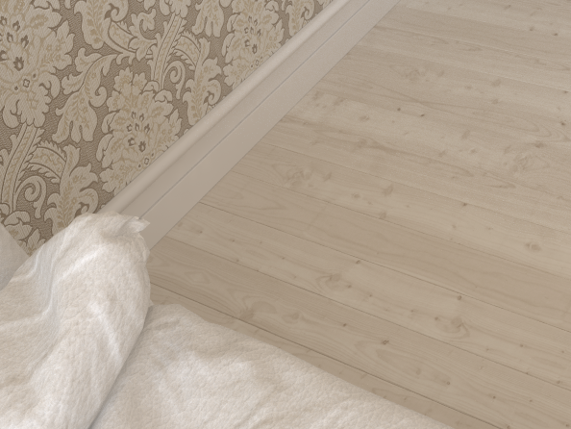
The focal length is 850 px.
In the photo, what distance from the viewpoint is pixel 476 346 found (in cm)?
140

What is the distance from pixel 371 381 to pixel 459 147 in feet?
2.06

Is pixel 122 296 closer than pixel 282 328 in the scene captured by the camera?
Yes

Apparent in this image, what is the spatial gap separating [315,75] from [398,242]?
0.59 meters

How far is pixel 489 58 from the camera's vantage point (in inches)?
80.1

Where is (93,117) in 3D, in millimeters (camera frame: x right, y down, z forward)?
(-325, -165, 1451)

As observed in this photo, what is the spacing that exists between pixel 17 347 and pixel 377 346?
2.59 ft

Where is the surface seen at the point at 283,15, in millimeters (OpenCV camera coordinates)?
(-5, -438, 1853)

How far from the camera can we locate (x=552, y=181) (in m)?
1.68

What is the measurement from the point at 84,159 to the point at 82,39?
8.2 inches

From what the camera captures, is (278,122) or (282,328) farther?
(278,122)

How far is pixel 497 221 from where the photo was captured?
1610 millimetres

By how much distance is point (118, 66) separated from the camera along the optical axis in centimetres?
147

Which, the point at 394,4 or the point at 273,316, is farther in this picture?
the point at 394,4

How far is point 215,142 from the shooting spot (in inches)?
69.3

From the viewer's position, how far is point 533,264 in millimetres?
1516

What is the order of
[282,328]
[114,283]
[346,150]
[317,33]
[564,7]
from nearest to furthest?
[114,283] < [282,328] < [346,150] < [317,33] < [564,7]

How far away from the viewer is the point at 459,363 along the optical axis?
1.38 meters

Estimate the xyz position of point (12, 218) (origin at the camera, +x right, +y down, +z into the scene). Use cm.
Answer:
(-43, 1, 137)

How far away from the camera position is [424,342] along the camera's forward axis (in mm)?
1418

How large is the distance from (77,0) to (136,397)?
784 millimetres

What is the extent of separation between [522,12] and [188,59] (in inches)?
39.6

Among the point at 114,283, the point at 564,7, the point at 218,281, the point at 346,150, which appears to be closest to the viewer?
the point at 114,283
